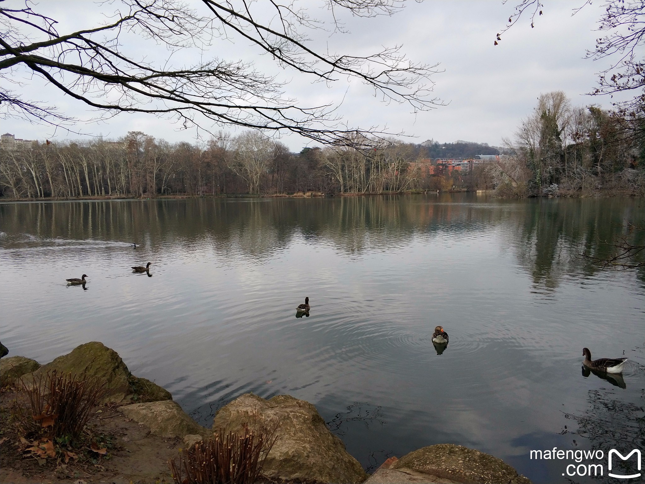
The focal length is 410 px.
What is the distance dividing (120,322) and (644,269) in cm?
1748

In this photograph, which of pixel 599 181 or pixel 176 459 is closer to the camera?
pixel 176 459

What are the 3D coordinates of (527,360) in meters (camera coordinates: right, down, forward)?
(3.95, 2.27, 7.95)

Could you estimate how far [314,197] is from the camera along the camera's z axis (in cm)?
7956

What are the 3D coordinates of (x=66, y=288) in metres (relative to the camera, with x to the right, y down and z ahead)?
(-8.60, 1.57, 13.88)

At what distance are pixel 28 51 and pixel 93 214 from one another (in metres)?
42.5

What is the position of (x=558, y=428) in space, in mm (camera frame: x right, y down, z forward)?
(3309, 2623, 5811)

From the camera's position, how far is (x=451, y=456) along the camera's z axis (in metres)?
4.16

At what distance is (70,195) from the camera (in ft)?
258

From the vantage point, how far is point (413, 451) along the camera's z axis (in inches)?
190

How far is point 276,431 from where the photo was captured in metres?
4.45

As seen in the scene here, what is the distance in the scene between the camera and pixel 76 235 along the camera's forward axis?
26741 mm

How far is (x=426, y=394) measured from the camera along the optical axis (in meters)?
6.80

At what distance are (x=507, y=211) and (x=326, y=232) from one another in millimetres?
21762

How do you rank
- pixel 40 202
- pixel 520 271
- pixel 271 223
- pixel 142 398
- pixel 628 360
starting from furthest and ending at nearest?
1. pixel 40 202
2. pixel 271 223
3. pixel 520 271
4. pixel 628 360
5. pixel 142 398

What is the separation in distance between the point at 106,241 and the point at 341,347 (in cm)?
2053

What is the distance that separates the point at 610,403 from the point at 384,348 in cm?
388

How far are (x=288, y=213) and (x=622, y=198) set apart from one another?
38714mm

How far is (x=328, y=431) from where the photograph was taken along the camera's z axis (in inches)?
190

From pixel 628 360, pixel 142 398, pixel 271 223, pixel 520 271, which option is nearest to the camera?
pixel 142 398

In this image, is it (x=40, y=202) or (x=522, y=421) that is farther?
(x=40, y=202)

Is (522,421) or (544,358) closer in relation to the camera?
(522,421)

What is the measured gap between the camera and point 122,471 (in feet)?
11.2
